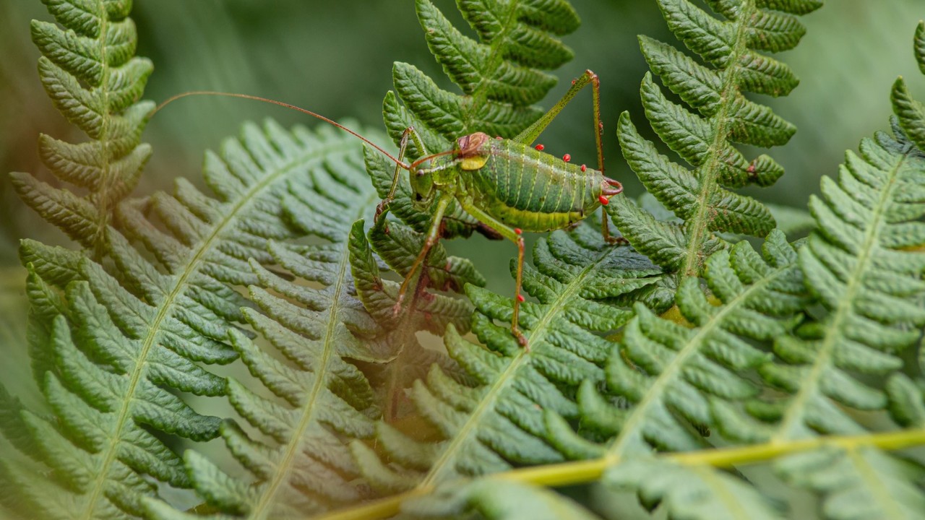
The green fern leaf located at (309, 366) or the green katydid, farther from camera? The green katydid.
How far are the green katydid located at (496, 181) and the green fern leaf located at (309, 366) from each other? 4.2 cm.
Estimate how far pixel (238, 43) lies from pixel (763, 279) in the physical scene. 11.3 cm.
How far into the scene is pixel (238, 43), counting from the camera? 15.5 cm.
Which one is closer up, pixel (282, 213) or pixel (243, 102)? Pixel (282, 213).
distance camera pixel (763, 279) 7.8 cm.
